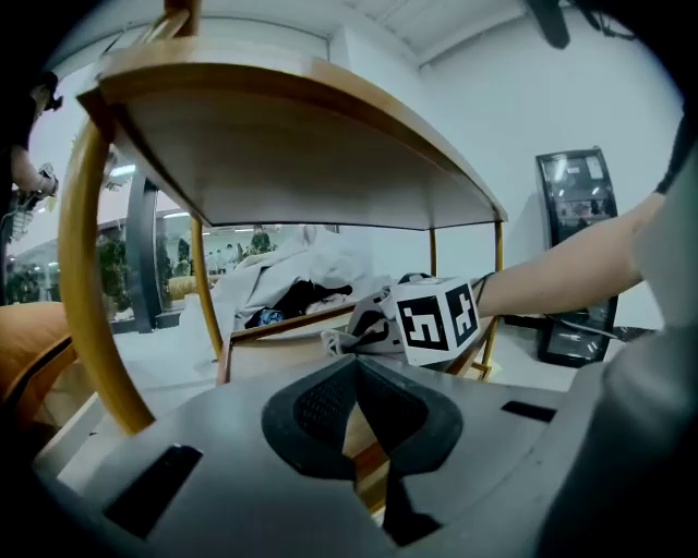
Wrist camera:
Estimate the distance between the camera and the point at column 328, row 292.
55.3 centimetres
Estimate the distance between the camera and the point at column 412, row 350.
15.8 centimetres
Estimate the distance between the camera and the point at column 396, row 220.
37.8 centimetres
